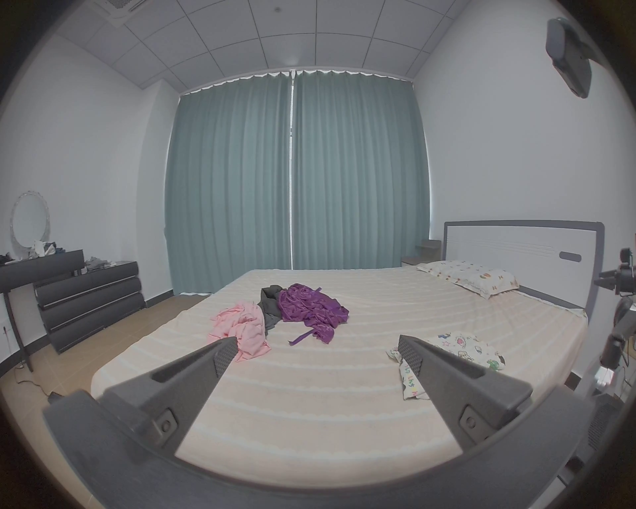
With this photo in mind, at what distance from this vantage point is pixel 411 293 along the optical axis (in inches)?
35.07

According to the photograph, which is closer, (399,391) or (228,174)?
(399,391)

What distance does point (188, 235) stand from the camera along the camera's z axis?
174.6 cm

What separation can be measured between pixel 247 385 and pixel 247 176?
1886 mm

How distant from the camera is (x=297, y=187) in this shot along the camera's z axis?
174.2 centimetres

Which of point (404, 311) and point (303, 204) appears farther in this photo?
point (303, 204)

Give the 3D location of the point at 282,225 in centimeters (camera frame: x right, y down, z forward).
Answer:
(-36.8, -30.4, 178.1)

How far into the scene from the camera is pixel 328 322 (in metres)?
0.606

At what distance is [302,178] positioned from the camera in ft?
5.675

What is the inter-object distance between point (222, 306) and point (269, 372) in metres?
0.488

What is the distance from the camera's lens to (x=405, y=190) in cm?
176.5

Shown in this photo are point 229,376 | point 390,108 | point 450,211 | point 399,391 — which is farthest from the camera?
point 390,108

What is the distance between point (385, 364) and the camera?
39.7 centimetres

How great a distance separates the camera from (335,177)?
1.732 metres

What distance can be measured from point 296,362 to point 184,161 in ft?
8.061

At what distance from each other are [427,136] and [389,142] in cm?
52.4

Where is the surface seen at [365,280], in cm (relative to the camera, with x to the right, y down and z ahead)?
(34.6, 18.9, 120.1)

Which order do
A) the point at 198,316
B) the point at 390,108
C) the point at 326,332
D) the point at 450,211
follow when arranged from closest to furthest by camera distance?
the point at 326,332, the point at 198,316, the point at 450,211, the point at 390,108

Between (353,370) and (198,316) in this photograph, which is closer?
(353,370)

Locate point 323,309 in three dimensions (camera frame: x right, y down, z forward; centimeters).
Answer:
(2.6, 21.0, 63.9)

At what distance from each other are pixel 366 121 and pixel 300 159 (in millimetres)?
915

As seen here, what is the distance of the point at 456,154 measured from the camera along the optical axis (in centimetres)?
122.6

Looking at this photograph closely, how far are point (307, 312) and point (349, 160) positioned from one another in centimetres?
168.1
